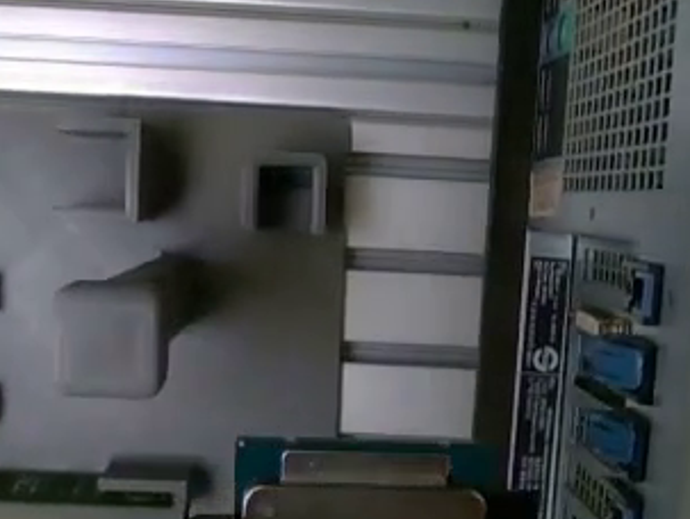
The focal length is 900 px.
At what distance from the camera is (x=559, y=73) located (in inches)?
13.03

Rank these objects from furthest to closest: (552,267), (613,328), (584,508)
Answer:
(552,267) → (584,508) → (613,328)

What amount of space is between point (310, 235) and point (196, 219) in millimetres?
47

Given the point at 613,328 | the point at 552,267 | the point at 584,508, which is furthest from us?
the point at 552,267

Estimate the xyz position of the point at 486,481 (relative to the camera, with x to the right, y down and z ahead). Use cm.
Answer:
(2.5, 4.0, 16.3)

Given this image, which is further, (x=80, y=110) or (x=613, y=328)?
(x=80, y=110)

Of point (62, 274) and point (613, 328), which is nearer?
point (613, 328)

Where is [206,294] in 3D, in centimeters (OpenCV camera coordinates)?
(-5.7, 1.5, 36.8)

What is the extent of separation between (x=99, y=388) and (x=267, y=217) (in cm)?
13.9

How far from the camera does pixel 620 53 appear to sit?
0.891 ft

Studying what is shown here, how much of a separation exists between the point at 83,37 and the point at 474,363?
8.31 inches

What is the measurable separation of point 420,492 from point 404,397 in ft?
0.744

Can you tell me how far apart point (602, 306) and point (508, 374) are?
0.055 meters

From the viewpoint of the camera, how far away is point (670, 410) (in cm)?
22.3

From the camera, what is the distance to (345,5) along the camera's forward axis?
36.9cm

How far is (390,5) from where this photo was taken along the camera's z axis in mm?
369

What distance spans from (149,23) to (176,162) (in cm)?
5.8

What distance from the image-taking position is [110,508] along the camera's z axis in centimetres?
34.6

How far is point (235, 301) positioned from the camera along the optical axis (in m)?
0.369

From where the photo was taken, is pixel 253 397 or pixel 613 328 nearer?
pixel 613 328

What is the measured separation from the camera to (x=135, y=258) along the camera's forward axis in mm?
365

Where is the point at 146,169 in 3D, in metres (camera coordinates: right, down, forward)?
(-0.075, -0.034, 0.339)

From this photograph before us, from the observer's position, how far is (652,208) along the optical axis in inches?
9.49
